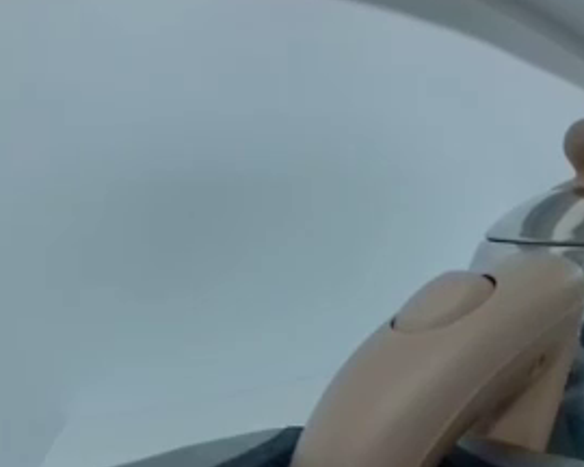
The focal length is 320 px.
| pixel [327, 349] depth | 40 centimetres. |
| camera-to-pixel [269, 251] distance | 39 centimetres. |
| viewer distance to pixel [78, 234] | 34 centimetres. |
| pixel [245, 156] depth | 39 centimetres. |
| pixel [394, 113] observed depth | 45 centimetres. |
| camera-to-pixel [143, 435] distance | 34 centimetres. |
